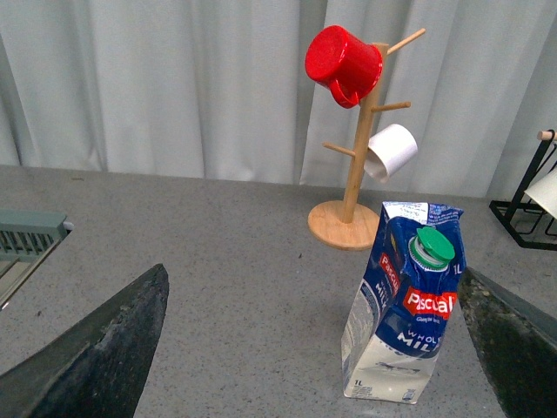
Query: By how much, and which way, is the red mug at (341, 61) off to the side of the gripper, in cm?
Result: Right by 6.2 cm
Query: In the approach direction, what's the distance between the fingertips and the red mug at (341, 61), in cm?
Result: 34.6 cm
